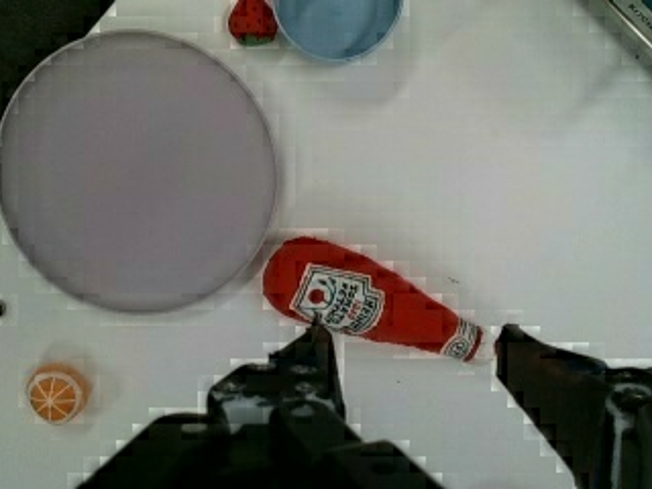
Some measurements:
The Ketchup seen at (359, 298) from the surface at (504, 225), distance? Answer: 6.4 inches
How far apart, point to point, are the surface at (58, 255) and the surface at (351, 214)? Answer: 10.3 inches
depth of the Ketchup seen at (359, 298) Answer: 21.0 inches
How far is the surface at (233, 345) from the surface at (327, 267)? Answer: 4.6 inches
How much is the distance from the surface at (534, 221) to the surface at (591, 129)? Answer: 4.0 inches
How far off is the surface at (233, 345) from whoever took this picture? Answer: 22.5 inches
